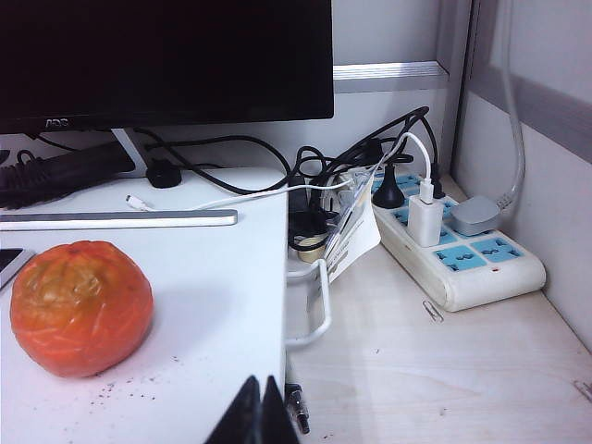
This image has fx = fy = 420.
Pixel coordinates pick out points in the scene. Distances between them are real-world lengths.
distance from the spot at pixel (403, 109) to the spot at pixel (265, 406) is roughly 55.8 cm
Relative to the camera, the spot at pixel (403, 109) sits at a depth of 58.6 cm.
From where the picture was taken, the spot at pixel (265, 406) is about 8.3 cm away.
